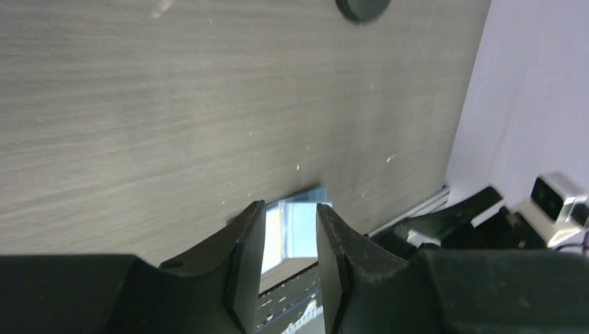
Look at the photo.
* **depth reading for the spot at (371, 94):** 46 cm.
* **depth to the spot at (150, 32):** 25 cm.
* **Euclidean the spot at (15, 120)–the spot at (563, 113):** 85 cm.
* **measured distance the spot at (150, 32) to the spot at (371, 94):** 32 cm.
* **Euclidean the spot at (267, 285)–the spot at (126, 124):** 31 cm.
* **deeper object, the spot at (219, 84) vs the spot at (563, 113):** The spot at (563, 113).
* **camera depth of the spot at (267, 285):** 46 cm.
